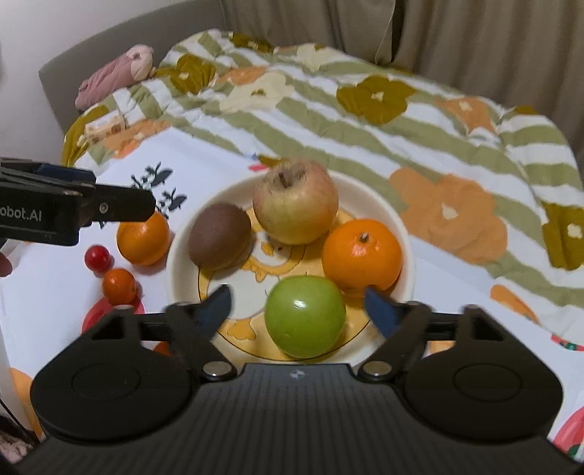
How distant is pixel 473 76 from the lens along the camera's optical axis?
32.05 inches

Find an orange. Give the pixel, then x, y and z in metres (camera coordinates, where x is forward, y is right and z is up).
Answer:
(361,252), at (0.185, 0.046, -0.019)

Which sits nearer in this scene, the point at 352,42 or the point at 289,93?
the point at 289,93

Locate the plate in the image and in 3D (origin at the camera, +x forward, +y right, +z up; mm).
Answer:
[284, 263], at (237, -9, -33)

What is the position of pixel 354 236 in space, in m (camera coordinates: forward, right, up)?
(0.192, 0.042, -0.008)

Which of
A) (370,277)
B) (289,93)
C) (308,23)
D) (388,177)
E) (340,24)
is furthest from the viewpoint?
(308,23)

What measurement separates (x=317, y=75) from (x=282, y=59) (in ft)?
1.105

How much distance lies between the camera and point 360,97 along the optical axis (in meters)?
0.780

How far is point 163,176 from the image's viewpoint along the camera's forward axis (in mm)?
340

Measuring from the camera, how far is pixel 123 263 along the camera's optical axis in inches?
9.95

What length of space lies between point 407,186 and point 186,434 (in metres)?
0.573

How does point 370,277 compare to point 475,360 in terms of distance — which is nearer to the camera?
point 475,360

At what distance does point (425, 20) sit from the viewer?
758mm

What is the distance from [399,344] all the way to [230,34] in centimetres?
158.6

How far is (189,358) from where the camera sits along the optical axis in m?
0.061

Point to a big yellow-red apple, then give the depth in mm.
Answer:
(296,201), 203 mm

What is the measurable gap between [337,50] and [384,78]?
43.7 cm

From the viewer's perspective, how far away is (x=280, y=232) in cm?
21.4

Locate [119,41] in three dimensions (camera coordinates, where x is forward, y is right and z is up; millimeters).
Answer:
(855, -836, 874)

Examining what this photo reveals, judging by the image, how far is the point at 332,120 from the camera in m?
0.728

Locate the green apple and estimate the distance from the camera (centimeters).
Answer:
[305, 316], 15.5 centimeters

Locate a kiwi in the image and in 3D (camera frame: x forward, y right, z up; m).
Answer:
(219, 236), at (0.219, -0.063, -0.009)
